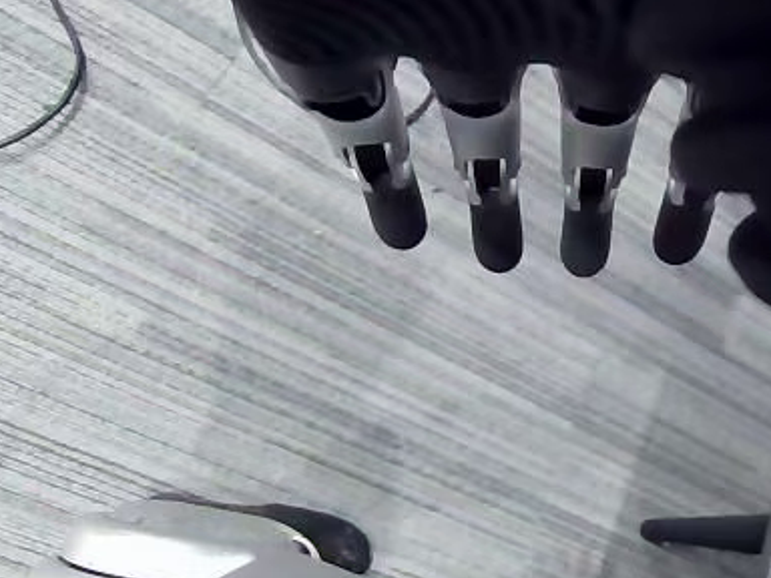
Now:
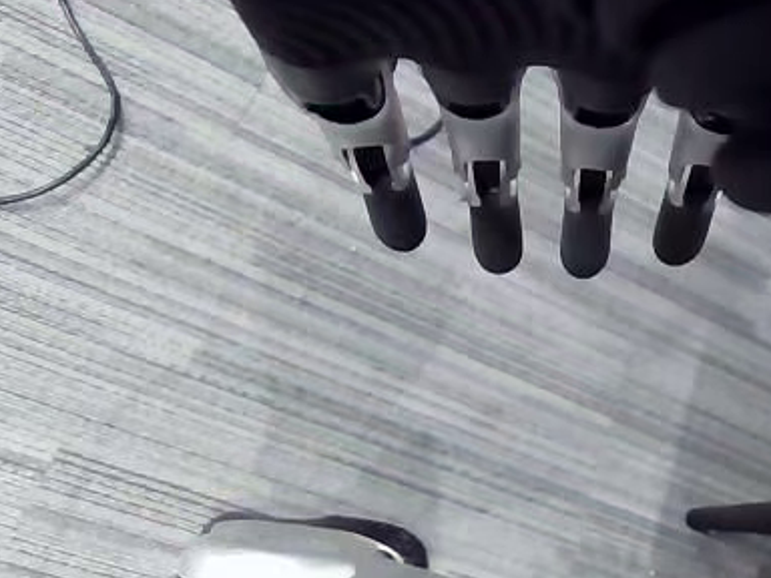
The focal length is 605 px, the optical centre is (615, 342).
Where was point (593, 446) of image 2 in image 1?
[551, 450]
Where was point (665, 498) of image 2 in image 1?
[621, 507]
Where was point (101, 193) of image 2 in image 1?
[56, 154]
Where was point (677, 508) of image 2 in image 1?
[633, 518]
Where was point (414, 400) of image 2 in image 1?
[369, 391]
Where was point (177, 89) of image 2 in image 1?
[146, 54]
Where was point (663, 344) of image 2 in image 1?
[630, 351]
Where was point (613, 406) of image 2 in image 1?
[574, 410]
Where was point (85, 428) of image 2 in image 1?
[18, 395]
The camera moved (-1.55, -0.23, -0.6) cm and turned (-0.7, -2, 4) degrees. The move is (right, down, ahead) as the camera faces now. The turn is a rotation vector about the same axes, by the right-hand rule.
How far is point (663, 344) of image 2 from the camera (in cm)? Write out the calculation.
Match in image 1: (630, 351)
Lens distortion: small
Corrected for the turn = (630, 351) rotated by (0.7, 2, -4) degrees = (651, 342)
Disparity in x = 651 - 663 = -12 px
Pixels from centre = 651 - 615 = 36 px
Depth = (focal length × move right - pixels from centre × move ahead) / disparity = (605 × (-1.55) - 36 × (-0.6)) / (-12) = (-937.75 - (-21.6)) / (-12) = -916.15 / (-12) = 76.3 cm
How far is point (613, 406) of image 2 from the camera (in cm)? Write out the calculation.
Match in image 1: (574, 410)
Lens distortion: small
Corrected for the turn = (574, 410) rotated by (0.7, 2, -4) degrees = (600, 404)
Disparity in x = 600 - 613 = -13 px
Pixels from centre = 600 - 615 = -15 px
Depth = (focal length × move right - pixels from centre × move ahead) / disparity = (605 × (-1.55) - (-15) × (-0.6)) / (-13) = (-937.75 - 9) / (-13) = -946.75 / (-13) = 72.8 cm
